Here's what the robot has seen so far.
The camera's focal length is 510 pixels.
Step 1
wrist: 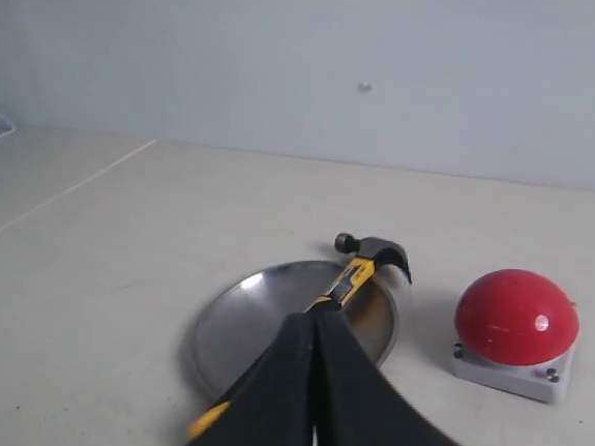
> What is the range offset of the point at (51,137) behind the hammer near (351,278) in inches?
27.8
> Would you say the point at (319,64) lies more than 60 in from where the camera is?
No.
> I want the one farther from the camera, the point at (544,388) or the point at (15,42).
point at (15,42)
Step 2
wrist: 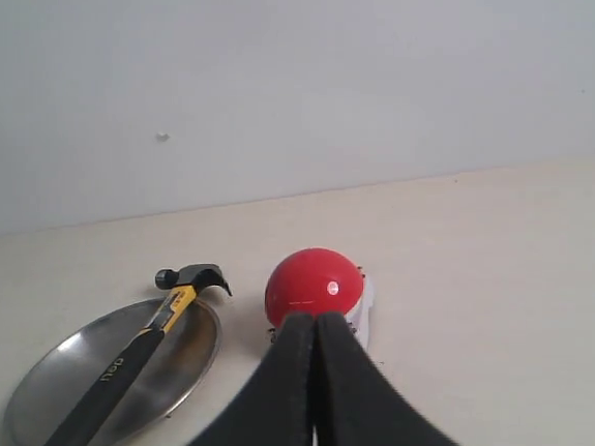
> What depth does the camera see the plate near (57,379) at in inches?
20.2
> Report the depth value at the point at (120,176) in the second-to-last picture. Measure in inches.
37.6
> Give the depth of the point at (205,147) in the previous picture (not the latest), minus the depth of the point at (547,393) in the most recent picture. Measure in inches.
25.1
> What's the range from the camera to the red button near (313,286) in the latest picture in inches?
16.7
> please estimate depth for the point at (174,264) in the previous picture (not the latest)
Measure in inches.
26.3
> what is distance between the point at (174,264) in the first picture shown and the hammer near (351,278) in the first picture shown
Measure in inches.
10.1
